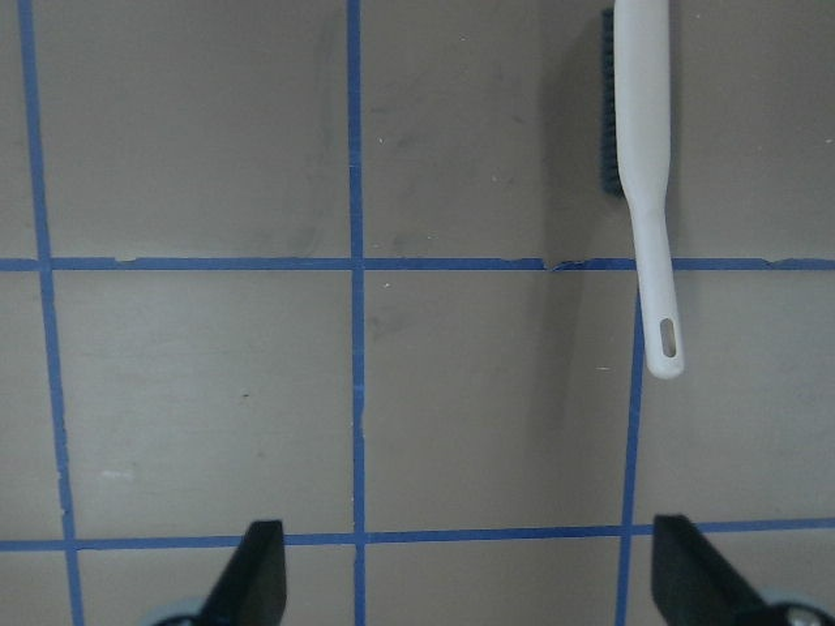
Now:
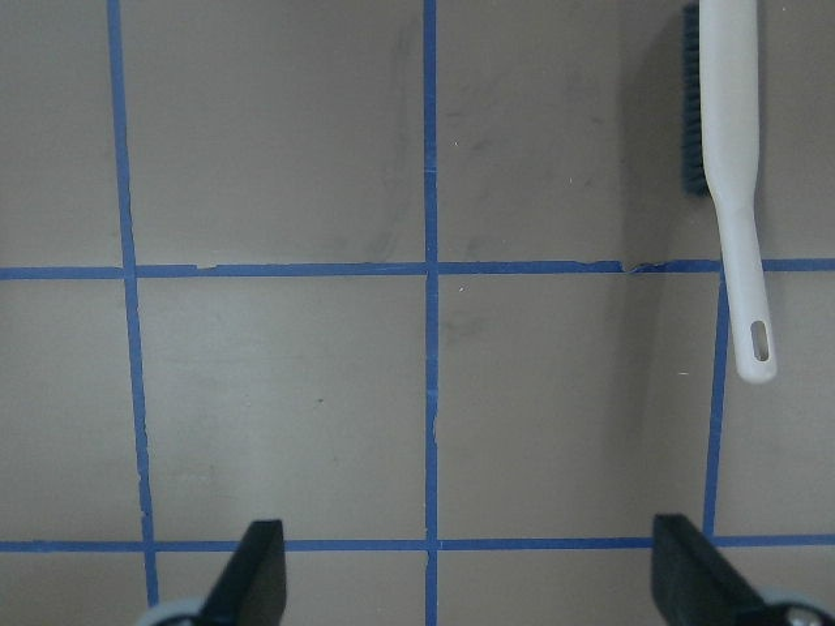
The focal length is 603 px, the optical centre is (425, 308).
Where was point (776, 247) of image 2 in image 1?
[688, 246]
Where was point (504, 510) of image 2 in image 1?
[430, 502]
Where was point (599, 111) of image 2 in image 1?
[522, 111]
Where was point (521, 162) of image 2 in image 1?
[445, 159]
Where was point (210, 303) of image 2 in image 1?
[131, 297]
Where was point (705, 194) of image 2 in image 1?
[621, 195]
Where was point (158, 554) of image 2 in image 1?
[80, 553]
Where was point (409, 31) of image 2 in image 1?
[333, 26]
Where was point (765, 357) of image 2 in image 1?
[673, 354]
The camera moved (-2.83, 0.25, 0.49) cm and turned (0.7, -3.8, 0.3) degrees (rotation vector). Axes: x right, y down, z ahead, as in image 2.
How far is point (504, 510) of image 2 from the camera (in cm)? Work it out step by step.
Match in image 1: (430, 502)
Lens distortion: small
With the camera's turn undone = (430, 502) rotated by (-0.7, 3.8, -0.3) degrees = (471, 511)
Shift in x = 471 - 504 = -33 px
Pixels from centre = 471 - 425 = 46 px
Depth = (focal length · move right - pixels from centre · move ahead) / shift = (603 · (-2.83) - 46 · 0.49) / (-33) = (-1706.49 - 22.54) / (-33) = -1729.03 / (-33) = 52.4 cm
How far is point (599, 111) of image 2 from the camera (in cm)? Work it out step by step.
Match in image 1: (522, 111)
Lens distortion: small
With the camera's turn undone = (522, 111) rotated by (-0.7, 3.8, -0.3) degrees = (562, 116)
Shift in x = 562 - 599 = -37 px
Pixels from centre = 562 - 425 = 137 px
Depth = (focal length · move right - pixels from centre · move ahead) / shift = (603 · (-2.83) - 137 · 0.49) / (-37) = (-1706.49 - 67.13) / (-37) = -1773.62 / (-37) = 47.9 cm
